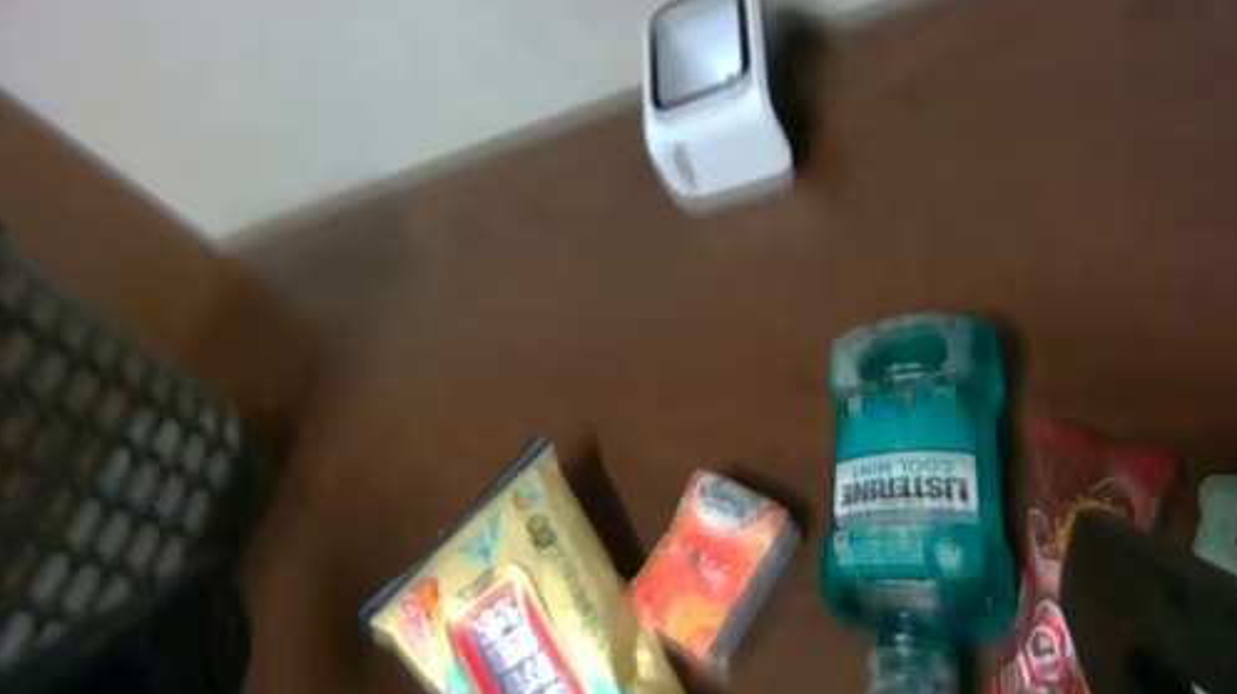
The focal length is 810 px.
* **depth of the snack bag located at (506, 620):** 15in
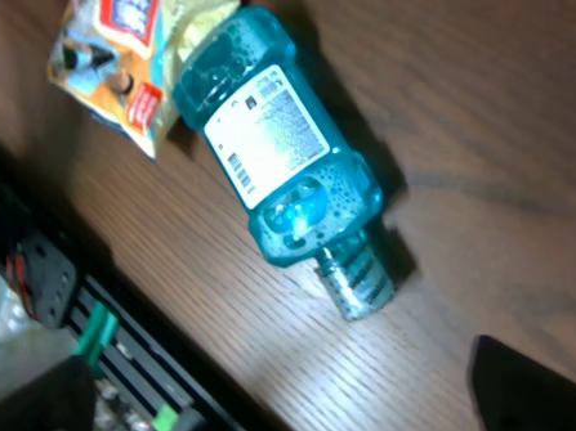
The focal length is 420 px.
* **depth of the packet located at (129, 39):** 11in
